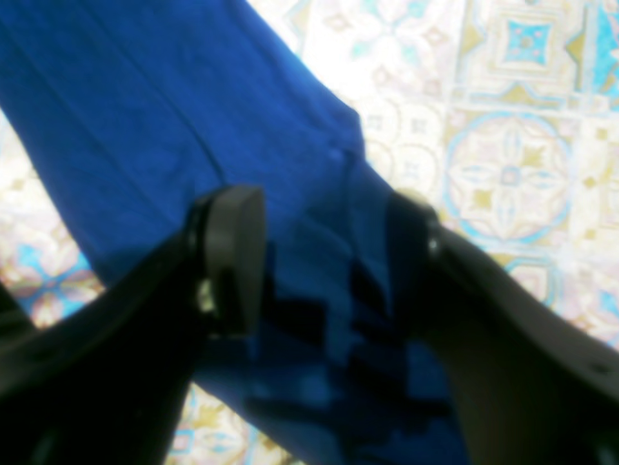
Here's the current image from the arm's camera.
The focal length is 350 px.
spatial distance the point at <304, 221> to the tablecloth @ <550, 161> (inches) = 6.6
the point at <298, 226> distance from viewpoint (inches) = 7.7
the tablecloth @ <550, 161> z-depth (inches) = 8.8
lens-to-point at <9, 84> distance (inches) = 8.7
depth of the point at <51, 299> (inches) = 8.7
